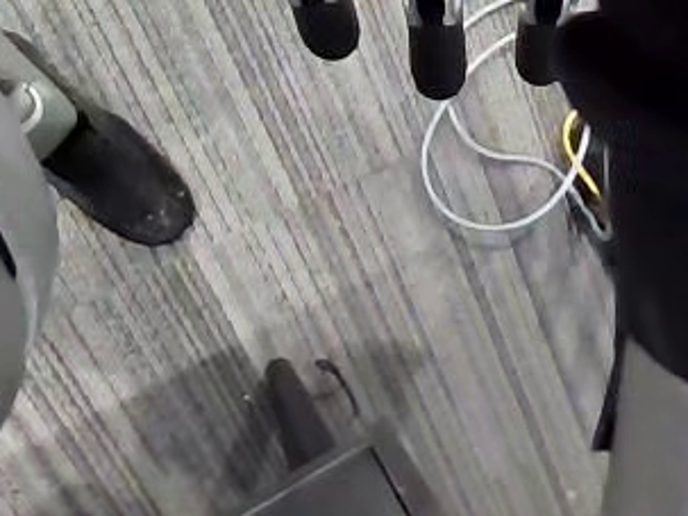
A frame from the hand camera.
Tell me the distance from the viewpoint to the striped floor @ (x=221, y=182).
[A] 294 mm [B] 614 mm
B
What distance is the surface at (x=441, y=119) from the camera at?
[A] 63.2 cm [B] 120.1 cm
A
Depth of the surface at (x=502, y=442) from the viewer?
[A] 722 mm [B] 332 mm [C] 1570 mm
A
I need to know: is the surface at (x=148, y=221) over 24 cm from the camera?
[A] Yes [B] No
A
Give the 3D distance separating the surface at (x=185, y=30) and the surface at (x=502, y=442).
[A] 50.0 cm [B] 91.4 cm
A
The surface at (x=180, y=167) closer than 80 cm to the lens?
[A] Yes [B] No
A
